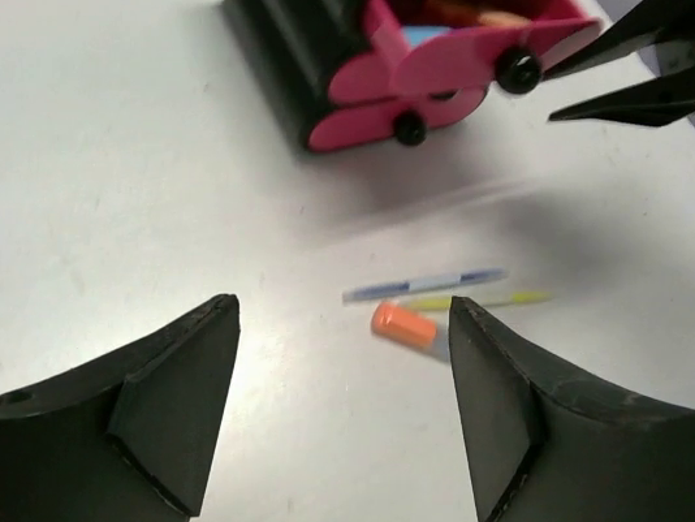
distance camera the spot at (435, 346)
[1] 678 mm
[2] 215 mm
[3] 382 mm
[3] 382 mm
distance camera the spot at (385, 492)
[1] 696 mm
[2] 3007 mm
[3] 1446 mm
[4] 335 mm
[4] 335 mm
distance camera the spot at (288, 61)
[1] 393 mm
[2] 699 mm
[1] 393 mm
